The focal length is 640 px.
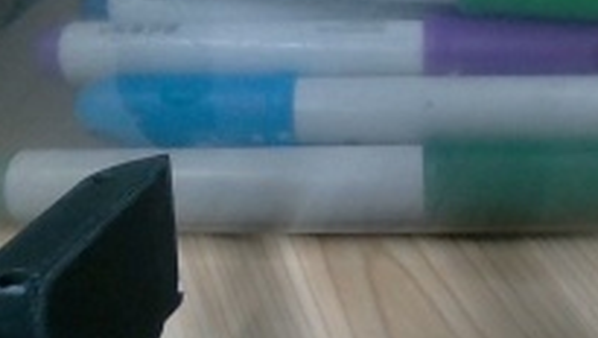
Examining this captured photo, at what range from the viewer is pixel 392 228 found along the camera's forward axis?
12.8 cm

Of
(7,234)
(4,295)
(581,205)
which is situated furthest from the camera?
(7,234)

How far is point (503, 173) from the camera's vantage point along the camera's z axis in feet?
0.376

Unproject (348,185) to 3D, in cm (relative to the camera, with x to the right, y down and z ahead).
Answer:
(1.0, 0.3, 12.1)

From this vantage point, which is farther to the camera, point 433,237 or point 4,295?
point 433,237

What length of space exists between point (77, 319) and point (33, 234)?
11 millimetres

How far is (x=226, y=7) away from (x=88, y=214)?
0.147 ft

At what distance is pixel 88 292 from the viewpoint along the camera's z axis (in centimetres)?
7.0

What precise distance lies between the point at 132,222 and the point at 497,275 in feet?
0.254

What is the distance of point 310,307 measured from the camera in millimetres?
128

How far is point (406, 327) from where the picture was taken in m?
0.122

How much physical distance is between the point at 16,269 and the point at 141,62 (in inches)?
2.16

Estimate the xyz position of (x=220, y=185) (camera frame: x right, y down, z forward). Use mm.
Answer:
(-13, 3, 112)

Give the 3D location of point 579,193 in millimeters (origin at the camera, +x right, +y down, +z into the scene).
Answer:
(54, 5, 116)

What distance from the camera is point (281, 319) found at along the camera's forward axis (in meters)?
0.127

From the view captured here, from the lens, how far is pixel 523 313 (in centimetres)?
12.0

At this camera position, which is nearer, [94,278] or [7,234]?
[94,278]

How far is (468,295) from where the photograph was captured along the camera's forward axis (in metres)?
0.124

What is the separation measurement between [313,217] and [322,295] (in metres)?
0.016

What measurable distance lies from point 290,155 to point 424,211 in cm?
2.8

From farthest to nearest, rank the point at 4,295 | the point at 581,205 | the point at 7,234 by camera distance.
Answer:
the point at 7,234
the point at 581,205
the point at 4,295

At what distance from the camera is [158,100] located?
0.116 meters

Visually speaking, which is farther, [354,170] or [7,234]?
[7,234]
